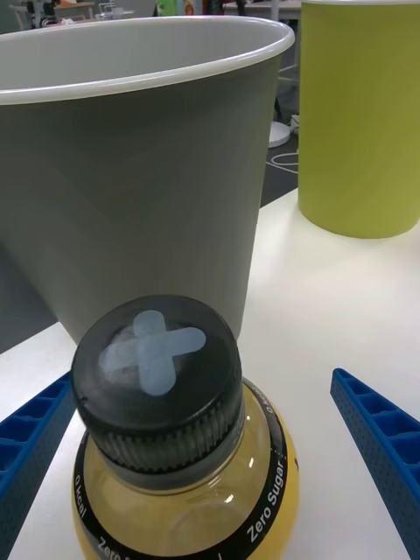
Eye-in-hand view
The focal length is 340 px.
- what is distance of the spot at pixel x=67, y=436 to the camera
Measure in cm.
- Maybe 26.0 centimetres.
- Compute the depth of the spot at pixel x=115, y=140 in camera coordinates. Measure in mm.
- About 127 millimetres from the camera.
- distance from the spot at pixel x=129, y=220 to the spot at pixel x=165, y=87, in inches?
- approx 2.3 inches
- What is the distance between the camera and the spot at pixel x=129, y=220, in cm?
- Depth: 15.8 centimetres.
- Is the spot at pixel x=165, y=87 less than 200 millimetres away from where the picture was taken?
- Yes.
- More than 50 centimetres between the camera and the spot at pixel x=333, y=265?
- No.
